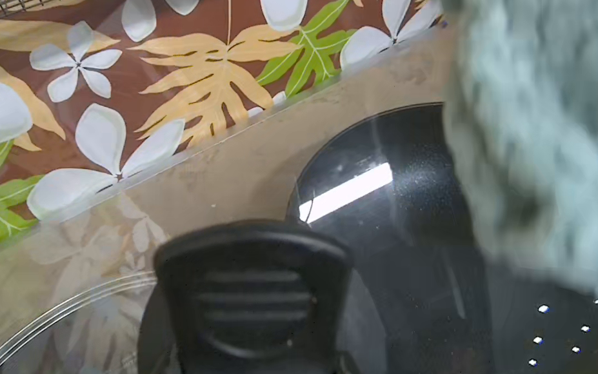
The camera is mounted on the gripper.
| pixel (212, 11) distance to camera | 54 centimetres |
| pixel (106, 226) camera range | 52 centimetres |
| estimated depth of pixel (408, 182) | 48 centimetres |
| pixel (40, 98) ↔ pixel (212, 11) distance | 23 centimetres |
| nearer the camera, pixel (497, 40) or pixel (40, 98) | pixel (497, 40) |
